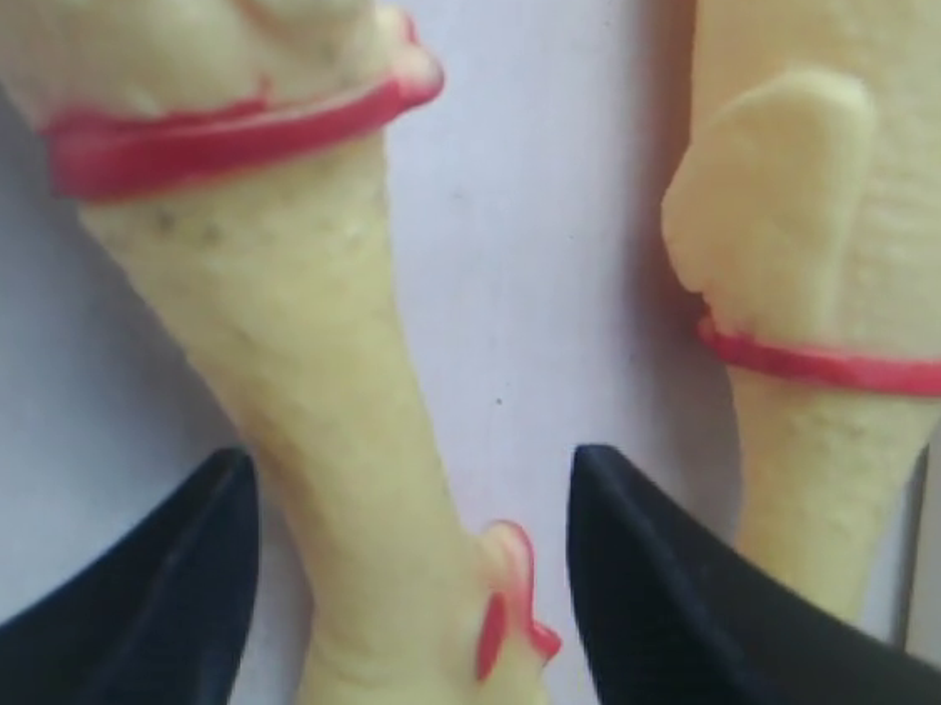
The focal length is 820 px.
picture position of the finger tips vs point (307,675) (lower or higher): higher
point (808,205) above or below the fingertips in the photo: above
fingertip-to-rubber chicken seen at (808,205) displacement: 7.1 centimeters right, 3.4 centimeters up and 4.1 centimeters forward
